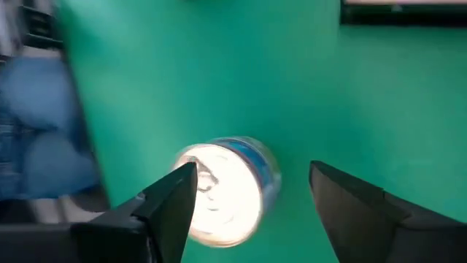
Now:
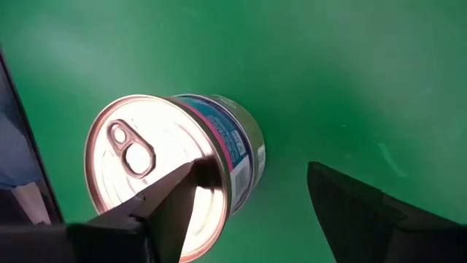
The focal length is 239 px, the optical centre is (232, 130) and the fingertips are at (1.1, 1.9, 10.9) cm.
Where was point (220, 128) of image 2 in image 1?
[256, 164]
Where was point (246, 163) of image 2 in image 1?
[272, 187]
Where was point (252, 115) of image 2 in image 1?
[272, 152]
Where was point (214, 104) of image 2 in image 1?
[250, 146]
